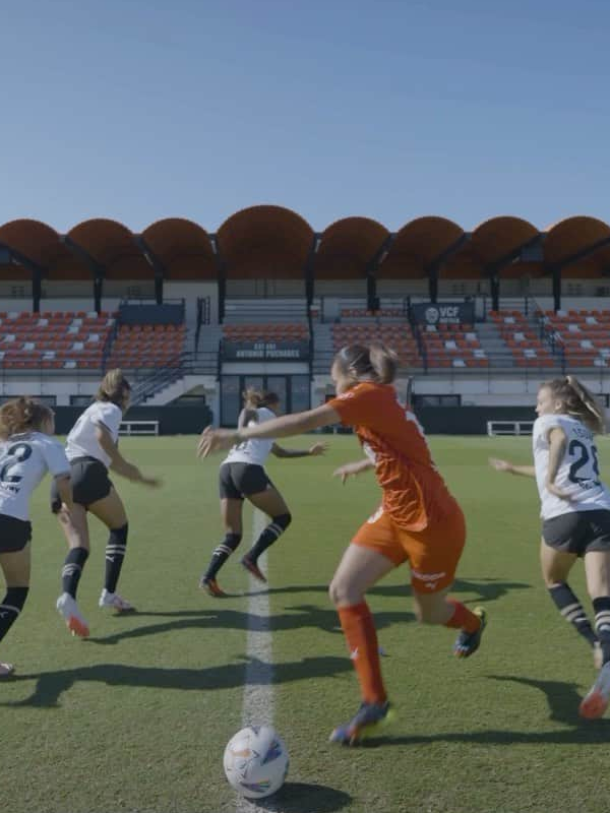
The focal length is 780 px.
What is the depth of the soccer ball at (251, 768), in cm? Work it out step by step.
Opposite edges: (255, 726), (255, 801)
True span: about 30.5 cm
Span in the image = 801 - 726 = 75 px
Depth = focal length * true span / span in the image = 780 * 30.5 / 75 = 317.2 cm
